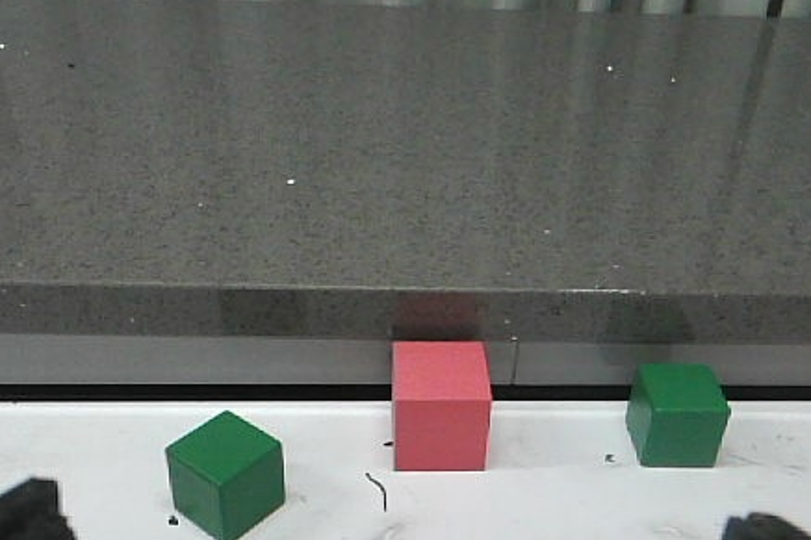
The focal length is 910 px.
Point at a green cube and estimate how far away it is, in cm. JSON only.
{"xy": [223, 466], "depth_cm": 50.9}
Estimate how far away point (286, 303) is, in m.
0.585
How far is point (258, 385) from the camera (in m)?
0.632
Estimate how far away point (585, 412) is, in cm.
63.3
